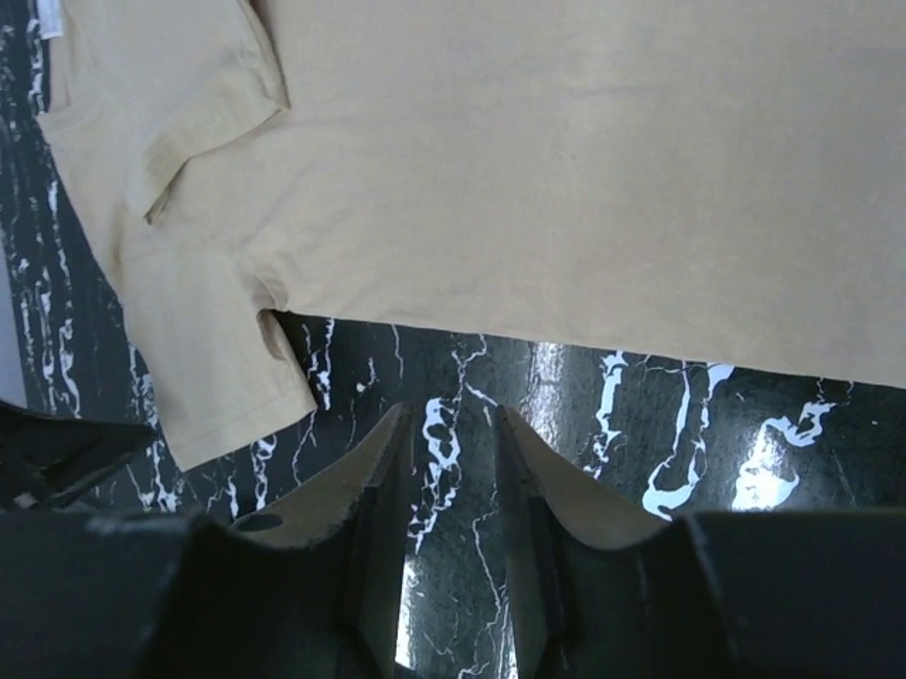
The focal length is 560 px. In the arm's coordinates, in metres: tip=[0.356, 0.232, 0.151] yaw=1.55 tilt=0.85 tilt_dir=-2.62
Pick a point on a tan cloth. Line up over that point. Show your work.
Tan cloth: at (668, 177)
Going straight down, the gripper lands at: (604, 341)
Error right in the picture ≈ 0.026 m
Error up in the picture ≈ 0.076 m
Picture right, in the arm's axes = (cos(yaw), sin(yaw)) = (cos(1.55), sin(1.55)) = (0.021, 1.000)
Picture up, in the arm's axes = (-sin(yaw), cos(yaw)) = (-1.000, 0.021)
Move = error right × picture right + error up × picture up = 0.026 × (0.021, 1.000) + 0.076 × (-1.000, 0.021) = (-0.075, 0.028) m
Goal = tip + move = (0.356, 0.232) + (-0.075, 0.028) = (0.281, 0.260) m
Length of the move = √((-0.075)² + 0.028²) = 0.080 m
Lined up before moving (within 0.02 m)? 0.080 ≥ 0.02, so no
